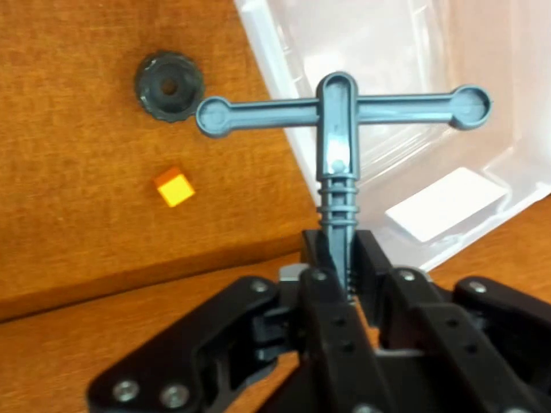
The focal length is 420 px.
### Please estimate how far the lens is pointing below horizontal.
58°

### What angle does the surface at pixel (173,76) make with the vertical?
78°

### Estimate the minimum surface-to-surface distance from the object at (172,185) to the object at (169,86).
51 mm

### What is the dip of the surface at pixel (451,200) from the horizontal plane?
70°

